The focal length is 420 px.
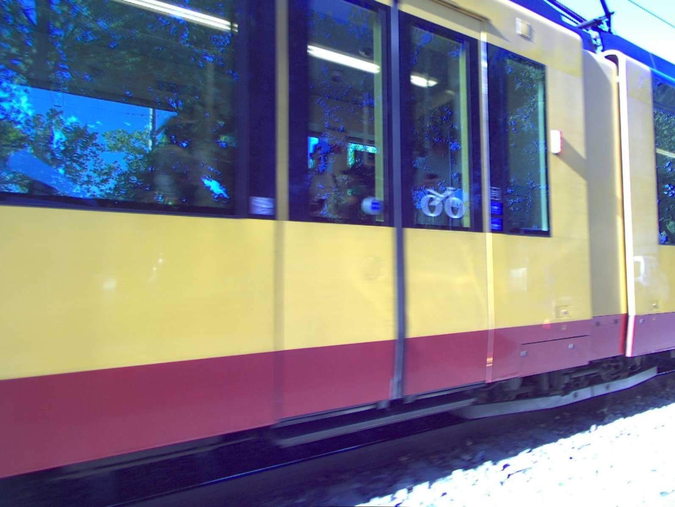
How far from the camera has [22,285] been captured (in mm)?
1706

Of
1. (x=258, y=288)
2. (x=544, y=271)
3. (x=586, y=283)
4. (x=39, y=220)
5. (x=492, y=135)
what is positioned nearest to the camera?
(x=39, y=220)

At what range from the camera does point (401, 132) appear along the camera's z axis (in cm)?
262

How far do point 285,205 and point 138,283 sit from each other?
2.53 ft

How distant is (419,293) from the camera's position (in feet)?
8.63

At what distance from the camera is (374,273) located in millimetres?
2458

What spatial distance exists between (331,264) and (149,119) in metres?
1.79

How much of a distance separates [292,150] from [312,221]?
1.24 feet

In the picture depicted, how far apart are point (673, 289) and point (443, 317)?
3141 millimetres

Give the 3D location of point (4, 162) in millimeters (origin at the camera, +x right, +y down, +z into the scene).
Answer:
(-1273, -334, 1675)

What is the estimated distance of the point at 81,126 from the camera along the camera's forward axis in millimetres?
1894

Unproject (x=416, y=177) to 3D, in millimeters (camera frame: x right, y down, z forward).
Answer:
(547, -502, 2839)

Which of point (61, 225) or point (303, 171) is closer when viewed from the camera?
point (61, 225)

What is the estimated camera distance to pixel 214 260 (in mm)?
2065

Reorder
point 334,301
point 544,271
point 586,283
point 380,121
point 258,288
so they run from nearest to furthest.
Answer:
1. point 258,288
2. point 334,301
3. point 380,121
4. point 544,271
5. point 586,283

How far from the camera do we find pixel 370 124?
2.52 metres

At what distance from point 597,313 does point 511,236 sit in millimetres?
1316

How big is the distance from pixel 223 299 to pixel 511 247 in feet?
6.90

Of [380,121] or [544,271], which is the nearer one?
[380,121]

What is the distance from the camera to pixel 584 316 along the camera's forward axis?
3421 millimetres

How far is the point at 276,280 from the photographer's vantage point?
219 cm

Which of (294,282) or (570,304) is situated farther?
(570,304)

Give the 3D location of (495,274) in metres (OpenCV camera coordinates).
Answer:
(1.15, 0.15, 2.94)
